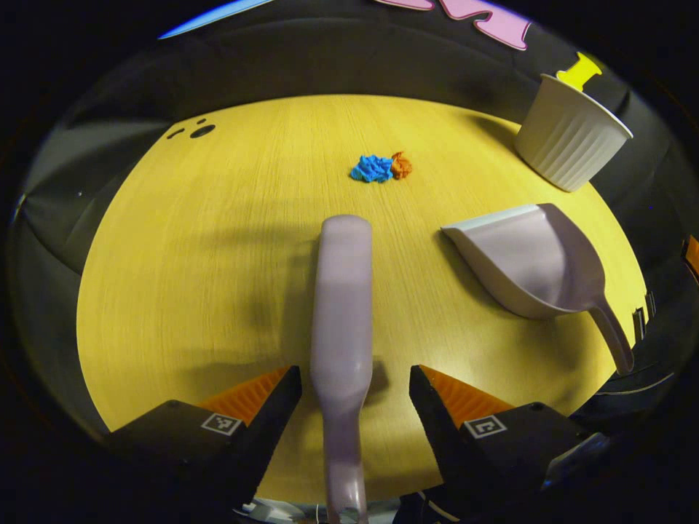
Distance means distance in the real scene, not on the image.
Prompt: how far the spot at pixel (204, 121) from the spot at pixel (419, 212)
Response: distance from the spot at pixel (204, 121) to the spot at pixel (419, 212) is roughly 48 cm

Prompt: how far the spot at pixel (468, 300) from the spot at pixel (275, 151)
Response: distance from the spot at pixel (468, 300) to the spot at pixel (275, 151) is roughly 31 cm

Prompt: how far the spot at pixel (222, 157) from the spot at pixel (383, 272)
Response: distance from the spot at pixel (222, 157) to the spot at pixel (383, 272) is roughly 28 cm

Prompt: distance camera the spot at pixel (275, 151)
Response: The spot at pixel (275, 151) sits 27 cm from the camera.

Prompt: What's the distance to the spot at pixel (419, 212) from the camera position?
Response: The camera sees the spot at pixel (419, 212) at a depth of 24 cm.

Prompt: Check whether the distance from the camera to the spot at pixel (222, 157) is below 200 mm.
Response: Nope

